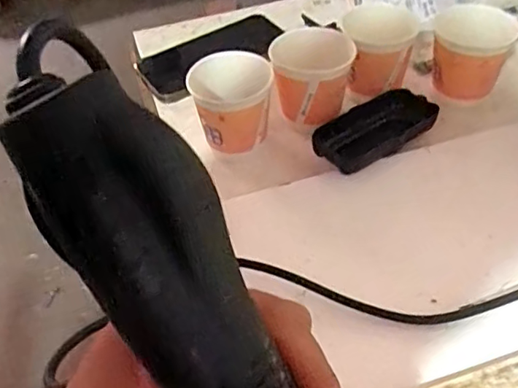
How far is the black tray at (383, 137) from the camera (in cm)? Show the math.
Edges: (319, 156), (432, 102)
Physical size ~ 10.6 cm
Size in the image = sqrt((432 - 319)**2 + (156 - 102)**2) = 125 px
Focal length ~ 550 px
Distance = focal length * physical size / size in the image = 550 * 10.6 / 125 = 46.6 cm
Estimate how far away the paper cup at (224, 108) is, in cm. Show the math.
Edges: (229, 50), (229, 154)
Physical size ~ 8.7 cm
Size in the image = 154 - 50 = 104 px
Distance = focal length * physical size / size in the image = 550 * 8.7 / 104 = 46.0 cm
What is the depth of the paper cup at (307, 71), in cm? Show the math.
Edges: (312, 26), (312, 127)
Physical size ~ 8.7 cm
Size in the image = 127 - 26 = 101 px
Distance = focal length * physical size / size in the image = 550 * 8.7 / 101 = 47.4 cm
